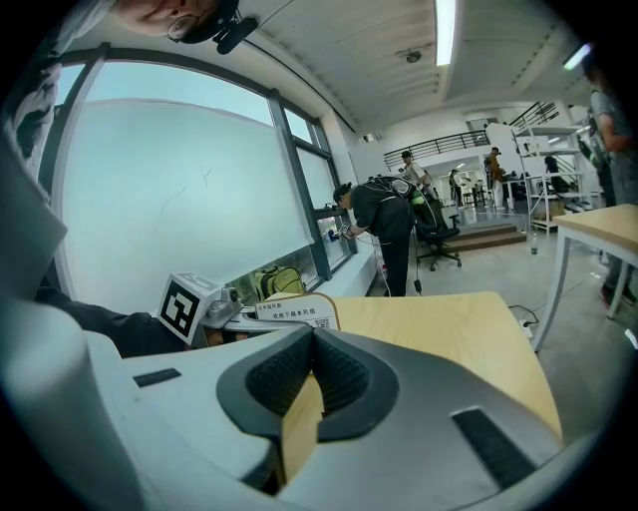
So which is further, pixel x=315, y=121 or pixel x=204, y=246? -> pixel x=315, y=121
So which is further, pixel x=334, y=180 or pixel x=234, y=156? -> pixel x=334, y=180
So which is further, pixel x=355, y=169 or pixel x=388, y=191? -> pixel x=355, y=169
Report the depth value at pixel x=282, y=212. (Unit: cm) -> 121 centimetres
